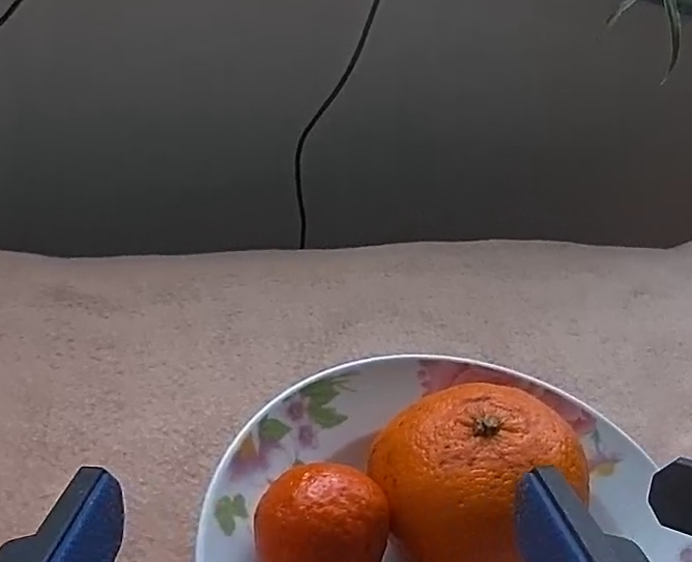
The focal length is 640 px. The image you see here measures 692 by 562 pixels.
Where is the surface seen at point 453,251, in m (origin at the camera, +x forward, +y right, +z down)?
(0.381, 0.065, -0.018)

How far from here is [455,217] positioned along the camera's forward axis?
1.797 ft

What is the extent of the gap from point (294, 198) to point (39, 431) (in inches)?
11.73

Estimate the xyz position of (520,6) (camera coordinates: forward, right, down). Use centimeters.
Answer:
(45.2, 13.7, -21.4)

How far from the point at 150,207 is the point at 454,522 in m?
0.344

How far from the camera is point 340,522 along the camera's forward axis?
162 mm

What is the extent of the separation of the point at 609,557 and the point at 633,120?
1.859 feet

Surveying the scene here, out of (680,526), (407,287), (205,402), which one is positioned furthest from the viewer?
(407,287)

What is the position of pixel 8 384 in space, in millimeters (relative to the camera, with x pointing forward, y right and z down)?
(229, -136, 41)

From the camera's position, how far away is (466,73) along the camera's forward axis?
47.0 centimetres

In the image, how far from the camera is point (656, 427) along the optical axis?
11.39 inches

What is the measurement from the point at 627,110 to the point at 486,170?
0.164 meters

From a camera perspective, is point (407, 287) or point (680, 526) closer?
point (680, 526)

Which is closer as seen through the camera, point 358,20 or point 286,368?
point 286,368

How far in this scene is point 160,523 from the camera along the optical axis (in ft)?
0.653

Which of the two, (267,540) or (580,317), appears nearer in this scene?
(267,540)

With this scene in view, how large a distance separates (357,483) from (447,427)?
0.109ft

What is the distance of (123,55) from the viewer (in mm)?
375

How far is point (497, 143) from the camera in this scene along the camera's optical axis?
518 mm

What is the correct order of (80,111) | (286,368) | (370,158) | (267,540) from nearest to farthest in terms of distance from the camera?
(267,540)
(286,368)
(80,111)
(370,158)

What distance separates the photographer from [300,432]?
21.5 cm

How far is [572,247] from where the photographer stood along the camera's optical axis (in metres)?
0.423

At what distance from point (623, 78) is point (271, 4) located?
1.084ft
